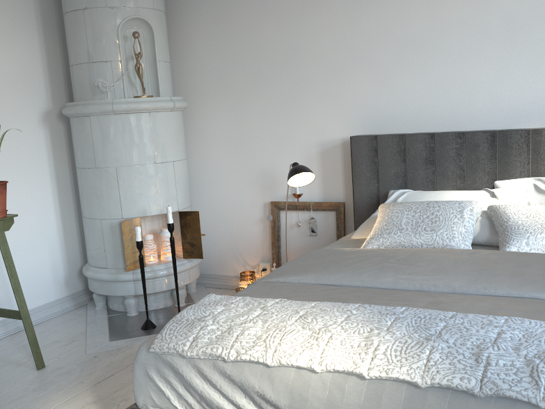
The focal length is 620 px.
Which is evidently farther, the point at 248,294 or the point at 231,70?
the point at 231,70

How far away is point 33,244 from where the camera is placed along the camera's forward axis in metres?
3.97

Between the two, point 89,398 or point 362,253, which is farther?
point 89,398

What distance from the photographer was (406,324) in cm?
170

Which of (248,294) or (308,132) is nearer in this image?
(248,294)

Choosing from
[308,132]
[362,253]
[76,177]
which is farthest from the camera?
[76,177]

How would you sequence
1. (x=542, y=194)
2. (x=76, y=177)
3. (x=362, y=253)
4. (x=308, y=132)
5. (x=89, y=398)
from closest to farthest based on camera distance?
1. (x=362, y=253)
2. (x=89, y=398)
3. (x=542, y=194)
4. (x=308, y=132)
5. (x=76, y=177)

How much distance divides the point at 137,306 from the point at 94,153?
987mm

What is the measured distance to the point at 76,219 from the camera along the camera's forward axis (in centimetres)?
427

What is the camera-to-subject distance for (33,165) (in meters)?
3.97

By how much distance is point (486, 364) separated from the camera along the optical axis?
1.46m

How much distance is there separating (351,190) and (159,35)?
5.01 ft

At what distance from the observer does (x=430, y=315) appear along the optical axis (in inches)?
68.7

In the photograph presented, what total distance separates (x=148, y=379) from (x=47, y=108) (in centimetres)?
266

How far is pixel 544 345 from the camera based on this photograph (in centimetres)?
150

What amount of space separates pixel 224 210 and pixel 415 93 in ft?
5.13

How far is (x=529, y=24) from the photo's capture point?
10.5 feet

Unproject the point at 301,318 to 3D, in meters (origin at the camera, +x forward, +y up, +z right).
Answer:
(1.83, -0.34, 0.09)

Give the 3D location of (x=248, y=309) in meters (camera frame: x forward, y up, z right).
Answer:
(1.99, -0.34, -0.08)

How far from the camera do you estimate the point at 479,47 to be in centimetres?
334

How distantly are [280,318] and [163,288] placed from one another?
2.18 m

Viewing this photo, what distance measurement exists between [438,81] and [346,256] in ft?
4.66

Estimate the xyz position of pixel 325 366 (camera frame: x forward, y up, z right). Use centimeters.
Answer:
(161, -43, 14)
